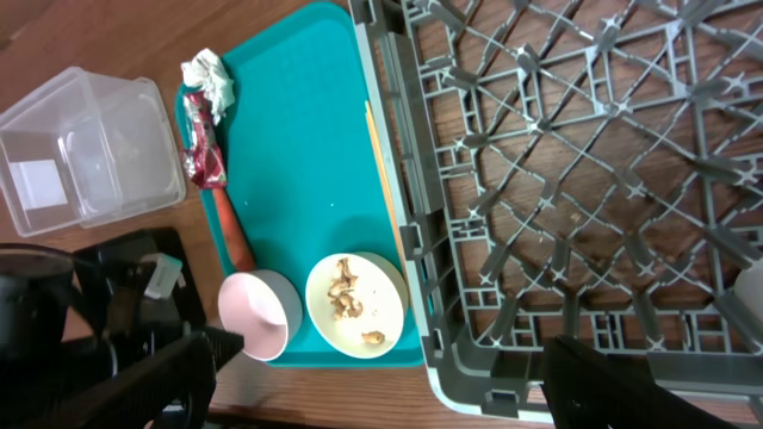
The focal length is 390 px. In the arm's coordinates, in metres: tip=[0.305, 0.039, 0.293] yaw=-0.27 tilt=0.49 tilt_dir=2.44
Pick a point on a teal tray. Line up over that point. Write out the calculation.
Teal tray: at (305, 196)
Where the gripper would land: (520, 185)
Error right in the image ~ -0.250 m
Error up in the image ~ -0.033 m
Image right, in the arm's axes = (cos(yaw), sin(yaw)) = (cos(-0.27), sin(-0.27)) = (0.964, -0.267)
Image up, in the arm's axes = (-sin(yaw), cos(yaw)) = (0.267, 0.964)
Move = error right * image right + error up * image up = -0.250 * (0.964, -0.267) + (-0.033) * (0.267, 0.964) = (-0.250, 0.035) m
Target = tip + move = (0.305, 0.039) + (-0.250, 0.035) = (0.055, 0.074) m
Distance to move = sqrt((-0.250)**2 + 0.035**2) = 0.252 m
Already lined up (within 0.02 m)? 0.252 >= 0.02, so no
